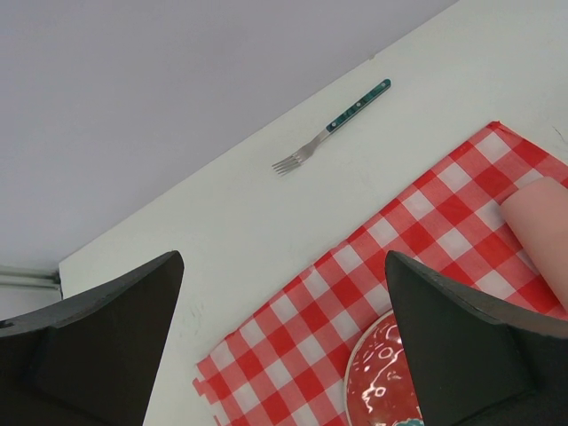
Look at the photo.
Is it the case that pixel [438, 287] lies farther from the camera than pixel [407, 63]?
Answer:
no
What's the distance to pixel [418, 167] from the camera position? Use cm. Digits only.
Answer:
47.3
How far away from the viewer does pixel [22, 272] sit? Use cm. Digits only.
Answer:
65.2
